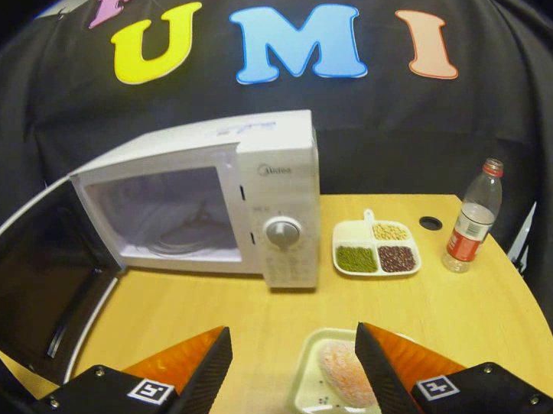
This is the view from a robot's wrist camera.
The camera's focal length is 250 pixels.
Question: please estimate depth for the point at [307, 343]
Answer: About 26.0 cm

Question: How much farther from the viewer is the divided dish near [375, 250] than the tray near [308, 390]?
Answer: About 18.9 cm

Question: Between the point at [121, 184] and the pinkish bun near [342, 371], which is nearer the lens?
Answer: The pinkish bun near [342, 371]

